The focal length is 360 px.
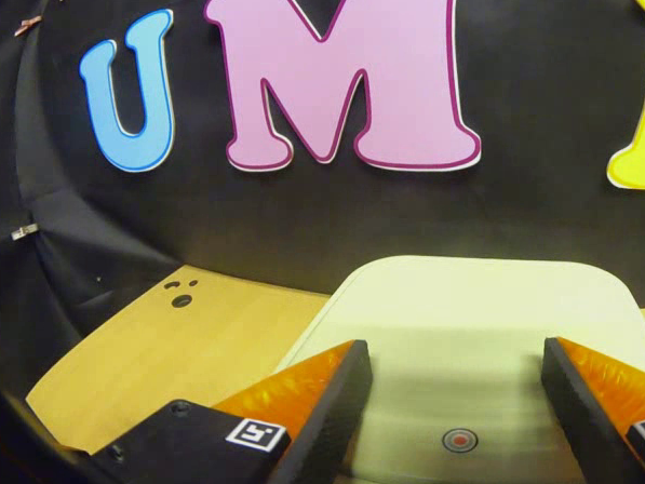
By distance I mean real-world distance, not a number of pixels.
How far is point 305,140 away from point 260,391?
1.224 ft

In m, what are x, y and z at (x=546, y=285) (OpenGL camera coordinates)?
(0.156, -0.041, -0.211)

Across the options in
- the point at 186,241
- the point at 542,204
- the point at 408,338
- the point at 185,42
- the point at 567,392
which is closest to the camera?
the point at 567,392

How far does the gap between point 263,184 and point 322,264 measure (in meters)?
0.190

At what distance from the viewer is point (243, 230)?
627 millimetres

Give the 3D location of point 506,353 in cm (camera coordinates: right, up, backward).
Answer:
(9.4, -7.3, -16.3)

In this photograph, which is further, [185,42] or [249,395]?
[185,42]

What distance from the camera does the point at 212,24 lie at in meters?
0.379

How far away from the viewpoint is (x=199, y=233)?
27.95 inches

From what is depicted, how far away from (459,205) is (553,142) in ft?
0.482

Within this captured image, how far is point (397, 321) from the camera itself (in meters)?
0.214

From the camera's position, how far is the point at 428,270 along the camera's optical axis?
0.868 ft

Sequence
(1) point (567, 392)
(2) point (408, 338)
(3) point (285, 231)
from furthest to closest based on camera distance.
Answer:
(3) point (285, 231)
(2) point (408, 338)
(1) point (567, 392)

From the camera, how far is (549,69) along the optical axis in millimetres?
253

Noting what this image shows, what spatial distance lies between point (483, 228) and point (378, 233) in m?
0.149

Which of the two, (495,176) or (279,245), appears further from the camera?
(279,245)

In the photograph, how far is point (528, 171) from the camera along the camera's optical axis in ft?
1.094

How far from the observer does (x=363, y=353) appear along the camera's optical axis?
6.14 inches

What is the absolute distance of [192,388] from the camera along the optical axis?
52.4 cm

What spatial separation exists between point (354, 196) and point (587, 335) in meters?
0.350

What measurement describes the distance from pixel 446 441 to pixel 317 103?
1.293 feet

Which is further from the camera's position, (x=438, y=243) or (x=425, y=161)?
(x=438, y=243)

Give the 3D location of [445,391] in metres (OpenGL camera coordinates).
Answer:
(0.053, -0.085, -0.150)
